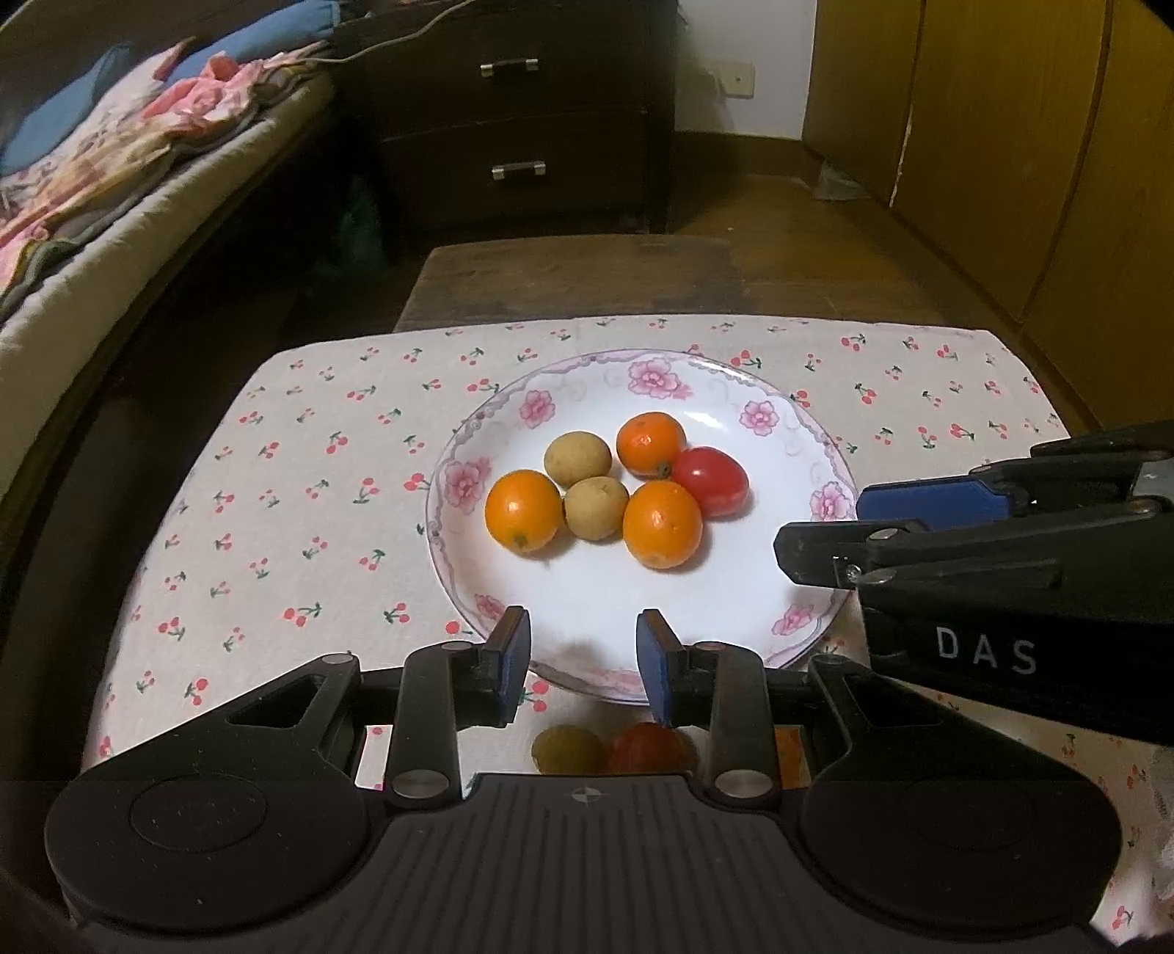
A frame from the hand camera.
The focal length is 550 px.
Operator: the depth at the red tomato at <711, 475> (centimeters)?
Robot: Around 23.8 cm.
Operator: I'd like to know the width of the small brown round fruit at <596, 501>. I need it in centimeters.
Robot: Around 2.6 cm.
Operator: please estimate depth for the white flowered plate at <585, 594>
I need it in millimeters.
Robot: Around 233 mm.
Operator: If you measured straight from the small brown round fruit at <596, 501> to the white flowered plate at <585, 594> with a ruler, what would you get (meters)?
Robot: Around 0.040 m.
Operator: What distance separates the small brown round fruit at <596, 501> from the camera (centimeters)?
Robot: Around 23.3 cm.
